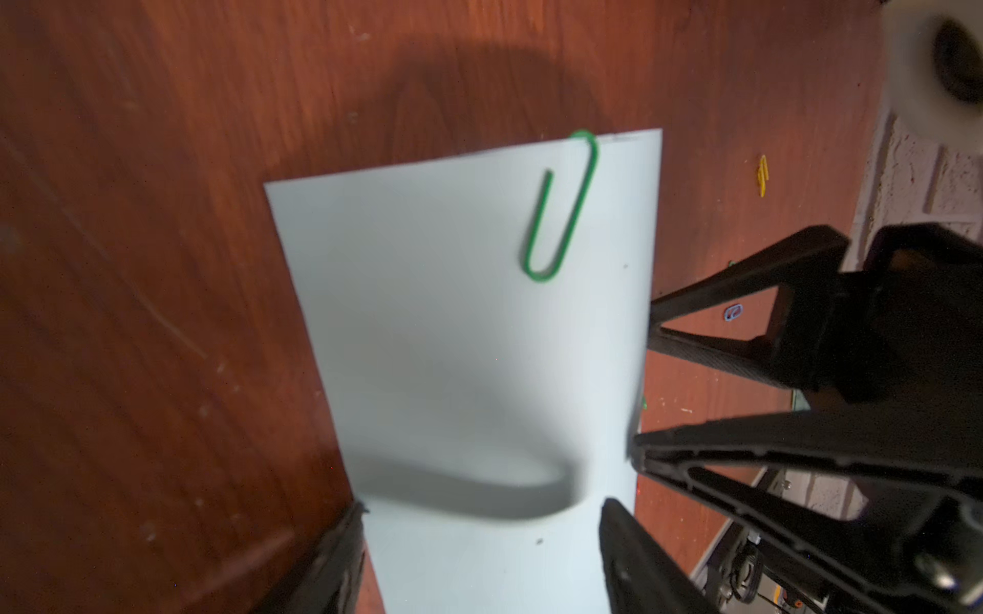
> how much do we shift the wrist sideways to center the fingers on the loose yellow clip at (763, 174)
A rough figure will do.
Right by 18 cm
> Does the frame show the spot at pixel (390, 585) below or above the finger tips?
Below
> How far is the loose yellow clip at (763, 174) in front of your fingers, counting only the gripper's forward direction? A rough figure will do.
About 18 cm
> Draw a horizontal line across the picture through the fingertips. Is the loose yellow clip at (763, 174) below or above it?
Above
